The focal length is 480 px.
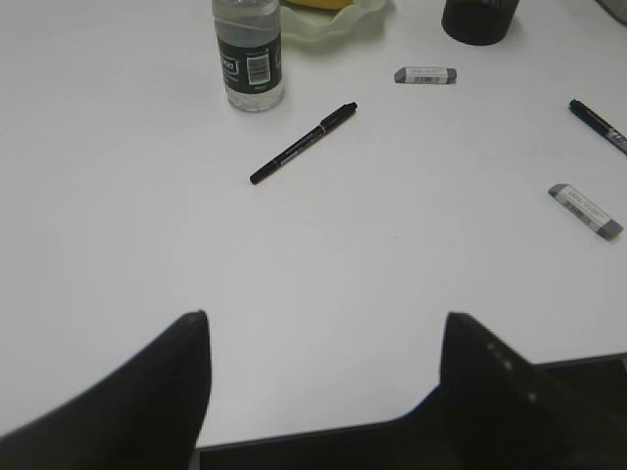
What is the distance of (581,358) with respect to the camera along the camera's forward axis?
0.36m

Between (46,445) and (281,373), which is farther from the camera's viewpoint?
(281,373)

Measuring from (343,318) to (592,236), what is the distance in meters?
0.23

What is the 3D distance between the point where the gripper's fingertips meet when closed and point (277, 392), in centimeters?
23.7

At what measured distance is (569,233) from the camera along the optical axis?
16.50 inches

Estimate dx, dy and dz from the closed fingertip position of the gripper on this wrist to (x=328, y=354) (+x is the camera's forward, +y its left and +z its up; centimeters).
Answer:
(23.4, -0.8, -6.6)

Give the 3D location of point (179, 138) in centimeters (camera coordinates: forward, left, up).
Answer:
(47.2, 13.1, 7.7)

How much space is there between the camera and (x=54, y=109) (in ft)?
1.61

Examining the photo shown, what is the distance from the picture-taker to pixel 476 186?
44.5 cm

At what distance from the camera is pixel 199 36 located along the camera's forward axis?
56.3cm

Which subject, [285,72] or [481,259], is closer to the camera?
[481,259]

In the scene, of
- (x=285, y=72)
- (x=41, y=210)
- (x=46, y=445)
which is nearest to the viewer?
(x=46, y=445)

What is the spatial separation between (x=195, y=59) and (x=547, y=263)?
0.41 meters

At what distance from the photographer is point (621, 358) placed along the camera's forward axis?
0.36 meters

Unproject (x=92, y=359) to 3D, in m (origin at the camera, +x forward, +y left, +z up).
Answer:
(0.348, 0.159, -0.102)

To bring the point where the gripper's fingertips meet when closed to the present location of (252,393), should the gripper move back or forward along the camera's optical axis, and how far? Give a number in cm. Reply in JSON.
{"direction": "forward", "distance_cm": 21.8}

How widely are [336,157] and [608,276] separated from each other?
252 mm

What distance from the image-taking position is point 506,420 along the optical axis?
83 mm

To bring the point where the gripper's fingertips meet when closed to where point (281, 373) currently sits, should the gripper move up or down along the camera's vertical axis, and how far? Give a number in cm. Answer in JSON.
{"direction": "down", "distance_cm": 7.6}

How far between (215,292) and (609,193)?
1.193ft

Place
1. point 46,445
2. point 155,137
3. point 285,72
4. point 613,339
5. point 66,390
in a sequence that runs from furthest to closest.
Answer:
1. point 285,72
2. point 155,137
3. point 613,339
4. point 66,390
5. point 46,445

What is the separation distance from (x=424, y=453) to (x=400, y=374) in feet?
0.17

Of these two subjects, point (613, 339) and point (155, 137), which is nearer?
point (613, 339)

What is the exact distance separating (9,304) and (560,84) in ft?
1.85

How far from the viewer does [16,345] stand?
1.157 feet

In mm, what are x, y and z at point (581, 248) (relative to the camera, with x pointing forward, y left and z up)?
(411, -226, -26)

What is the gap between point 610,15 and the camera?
60.7cm
